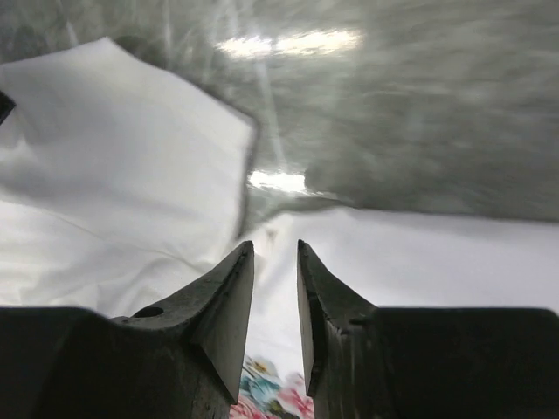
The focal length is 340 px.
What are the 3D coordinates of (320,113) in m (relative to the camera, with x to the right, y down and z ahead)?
(0.015, -0.042, 0.153)

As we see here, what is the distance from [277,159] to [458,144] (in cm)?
8.1

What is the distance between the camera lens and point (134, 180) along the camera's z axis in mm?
211

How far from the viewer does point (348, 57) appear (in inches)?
5.47

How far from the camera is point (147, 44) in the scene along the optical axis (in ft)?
0.552

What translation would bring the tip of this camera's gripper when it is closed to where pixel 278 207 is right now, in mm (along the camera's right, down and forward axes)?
(1, -19, 33)

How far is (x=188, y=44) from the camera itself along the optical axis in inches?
6.32

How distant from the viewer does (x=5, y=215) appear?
0.280 m

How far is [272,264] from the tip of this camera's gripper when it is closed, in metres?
0.053

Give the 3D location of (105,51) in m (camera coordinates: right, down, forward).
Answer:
(-0.095, -0.082, 0.178)

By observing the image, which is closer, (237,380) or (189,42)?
(237,380)

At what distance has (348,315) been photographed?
0.239ft

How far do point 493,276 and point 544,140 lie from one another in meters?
0.064

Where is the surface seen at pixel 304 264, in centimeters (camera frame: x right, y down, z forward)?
(0.6, 1.9, 11.5)

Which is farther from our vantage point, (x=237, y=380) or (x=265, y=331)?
(x=265, y=331)

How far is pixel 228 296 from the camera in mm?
92

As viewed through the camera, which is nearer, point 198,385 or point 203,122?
point 198,385

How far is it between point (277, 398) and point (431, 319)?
25.9 centimetres

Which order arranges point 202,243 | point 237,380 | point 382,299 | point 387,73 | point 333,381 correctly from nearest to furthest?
point 333,381 < point 237,380 < point 387,73 < point 382,299 < point 202,243

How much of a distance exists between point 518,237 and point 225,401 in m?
0.134

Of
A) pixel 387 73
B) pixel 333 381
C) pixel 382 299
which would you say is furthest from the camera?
pixel 382 299

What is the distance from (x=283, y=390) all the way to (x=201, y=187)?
0.161m

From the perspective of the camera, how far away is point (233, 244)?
0.204 meters

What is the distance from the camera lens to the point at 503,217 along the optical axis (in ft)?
0.474

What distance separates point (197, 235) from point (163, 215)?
2.6 centimetres

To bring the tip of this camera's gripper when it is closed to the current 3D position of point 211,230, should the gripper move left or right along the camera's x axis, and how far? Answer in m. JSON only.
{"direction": "left", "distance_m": 0.039}

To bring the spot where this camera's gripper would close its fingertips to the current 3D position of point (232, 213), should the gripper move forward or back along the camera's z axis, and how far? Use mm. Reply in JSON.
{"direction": "forward", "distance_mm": 45}
